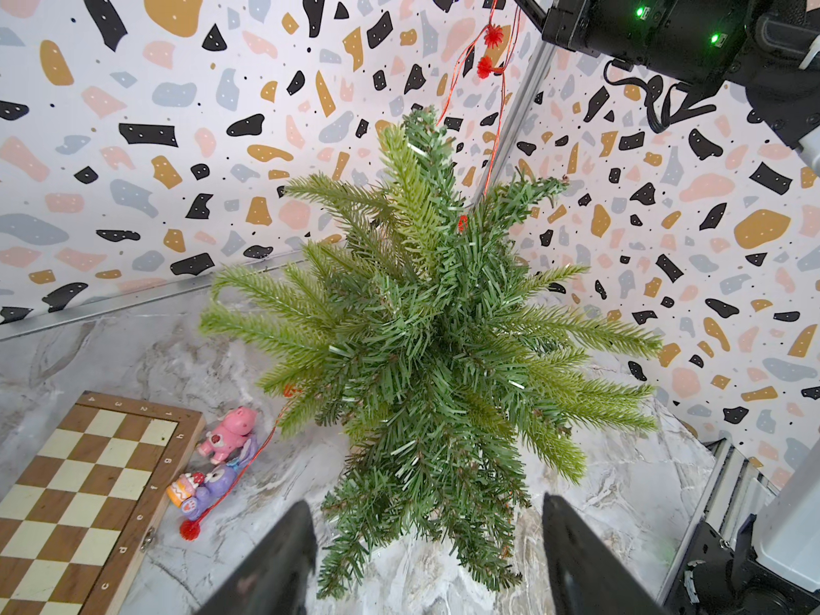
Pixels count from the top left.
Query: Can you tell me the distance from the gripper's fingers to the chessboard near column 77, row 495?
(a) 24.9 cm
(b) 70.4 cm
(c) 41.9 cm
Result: (c)
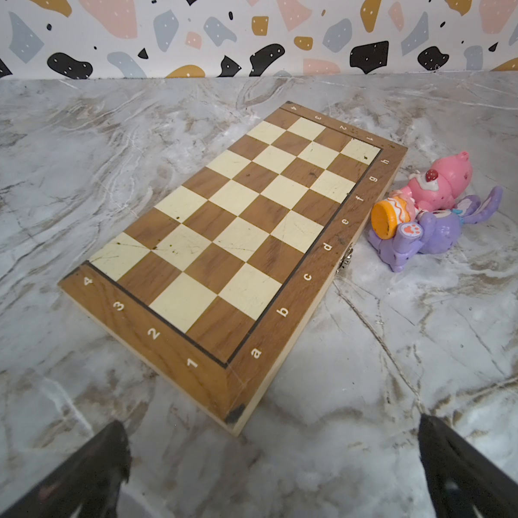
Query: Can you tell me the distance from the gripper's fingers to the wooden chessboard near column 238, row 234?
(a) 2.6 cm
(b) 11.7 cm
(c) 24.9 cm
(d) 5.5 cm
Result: (b)
